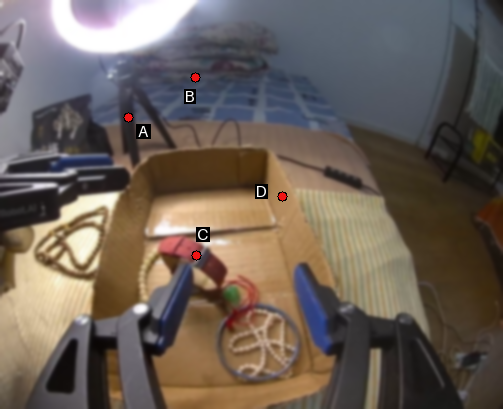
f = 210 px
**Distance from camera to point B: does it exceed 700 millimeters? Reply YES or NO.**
YES.

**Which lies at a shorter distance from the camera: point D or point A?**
point D

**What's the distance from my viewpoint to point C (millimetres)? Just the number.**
154

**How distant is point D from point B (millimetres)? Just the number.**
982

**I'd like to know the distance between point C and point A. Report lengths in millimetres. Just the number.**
258

